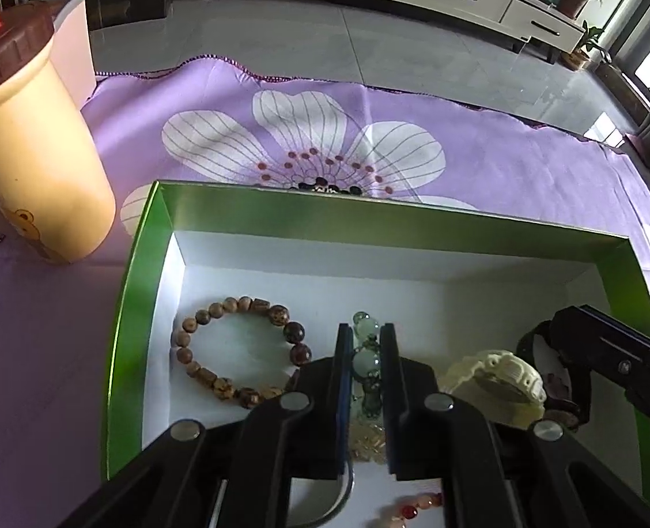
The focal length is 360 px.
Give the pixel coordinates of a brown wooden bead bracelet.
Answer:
[237,354]

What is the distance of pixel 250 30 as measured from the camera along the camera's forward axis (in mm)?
1107

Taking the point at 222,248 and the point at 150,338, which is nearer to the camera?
the point at 150,338

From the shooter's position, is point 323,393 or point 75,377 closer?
point 323,393

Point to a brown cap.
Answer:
[0, 53]

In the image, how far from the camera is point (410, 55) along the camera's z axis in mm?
1213

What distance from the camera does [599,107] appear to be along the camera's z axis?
1539 millimetres

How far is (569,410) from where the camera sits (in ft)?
0.50

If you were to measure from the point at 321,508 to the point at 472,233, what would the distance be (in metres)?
0.16

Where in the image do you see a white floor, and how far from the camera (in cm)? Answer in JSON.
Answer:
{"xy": [508, 292], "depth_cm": 21.6}

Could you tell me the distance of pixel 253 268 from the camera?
0.19 m

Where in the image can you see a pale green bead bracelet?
(367, 324)

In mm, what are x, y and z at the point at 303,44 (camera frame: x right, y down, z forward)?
(-98, -795, 1112)

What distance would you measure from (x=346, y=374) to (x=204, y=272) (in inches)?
4.73

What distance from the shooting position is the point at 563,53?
1.57m

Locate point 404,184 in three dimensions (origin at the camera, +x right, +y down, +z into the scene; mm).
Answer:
(58, -59, 251)

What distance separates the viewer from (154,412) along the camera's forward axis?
0.13 metres

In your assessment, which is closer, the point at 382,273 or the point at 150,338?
the point at 150,338

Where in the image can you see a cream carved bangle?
[496, 382]

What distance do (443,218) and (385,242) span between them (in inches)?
1.23

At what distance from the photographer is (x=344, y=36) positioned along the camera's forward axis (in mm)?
1189
